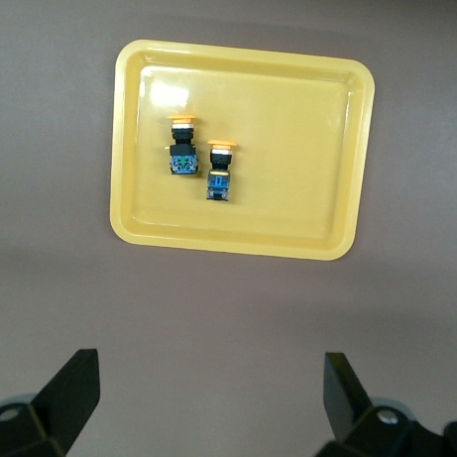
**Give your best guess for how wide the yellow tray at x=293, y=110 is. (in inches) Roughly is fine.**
13 inches

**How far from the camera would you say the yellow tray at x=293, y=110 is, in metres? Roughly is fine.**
0.52 metres

